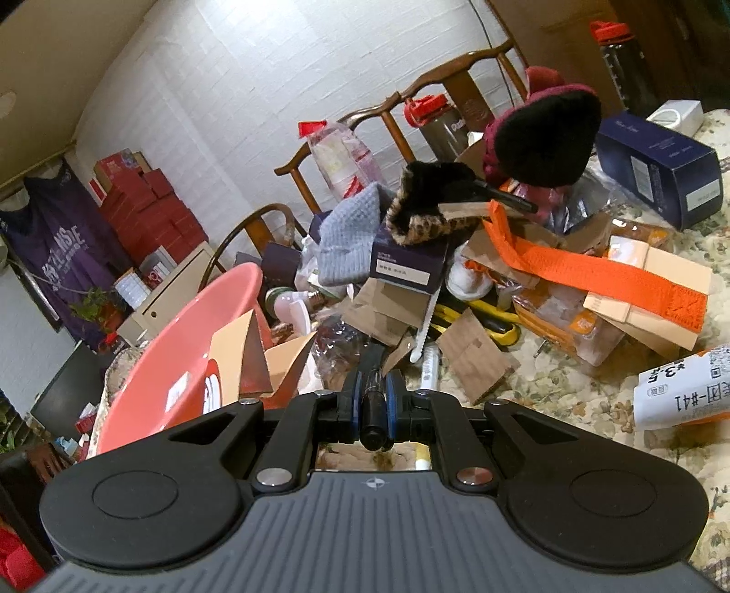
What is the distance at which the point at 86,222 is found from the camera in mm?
1461

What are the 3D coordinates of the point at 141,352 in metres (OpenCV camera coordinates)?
(-0.677, 0.164, 0.810)

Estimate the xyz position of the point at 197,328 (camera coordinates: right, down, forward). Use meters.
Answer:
(-0.303, 0.055, 0.523)

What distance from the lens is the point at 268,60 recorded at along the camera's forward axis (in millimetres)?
1138

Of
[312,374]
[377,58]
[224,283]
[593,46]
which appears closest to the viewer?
[312,374]

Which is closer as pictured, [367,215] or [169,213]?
[367,215]

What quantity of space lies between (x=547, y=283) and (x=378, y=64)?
1.297 m

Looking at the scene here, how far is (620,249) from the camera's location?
0.545 ft

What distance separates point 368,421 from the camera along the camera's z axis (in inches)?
3.75

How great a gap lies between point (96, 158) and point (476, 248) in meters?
2.333

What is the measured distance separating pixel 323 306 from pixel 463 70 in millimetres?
997

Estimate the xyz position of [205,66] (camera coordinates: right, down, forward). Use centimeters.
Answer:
(-78.6, -105.7, 117.1)

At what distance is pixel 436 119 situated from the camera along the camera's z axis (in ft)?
1.453

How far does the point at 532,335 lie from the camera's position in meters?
0.236

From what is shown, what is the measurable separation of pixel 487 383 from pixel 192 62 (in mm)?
1764

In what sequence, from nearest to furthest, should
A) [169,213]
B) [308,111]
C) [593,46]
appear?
[593,46] < [308,111] < [169,213]

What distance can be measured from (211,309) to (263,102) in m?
1.161

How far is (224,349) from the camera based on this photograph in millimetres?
199

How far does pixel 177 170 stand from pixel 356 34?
45.38 inches

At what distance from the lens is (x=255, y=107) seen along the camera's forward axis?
4.201 feet

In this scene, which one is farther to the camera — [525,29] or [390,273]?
[525,29]

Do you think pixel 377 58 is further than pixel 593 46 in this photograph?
Yes

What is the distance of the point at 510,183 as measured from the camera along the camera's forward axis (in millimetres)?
273
